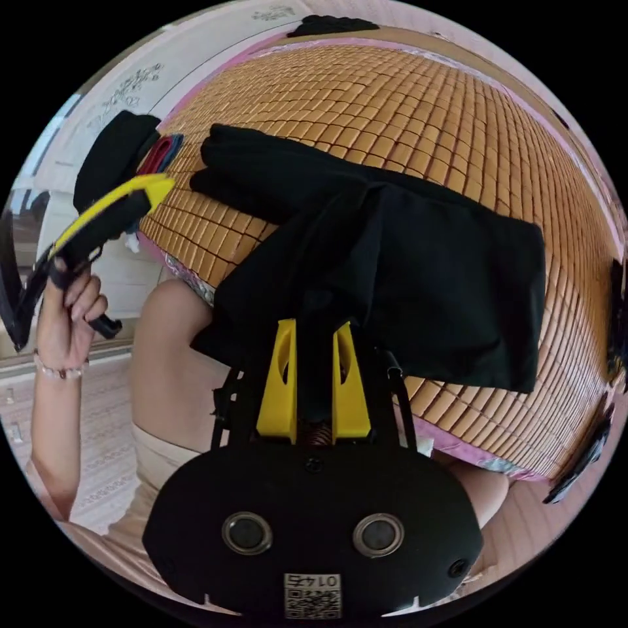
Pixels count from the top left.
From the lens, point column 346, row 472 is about 4.2 cm away.
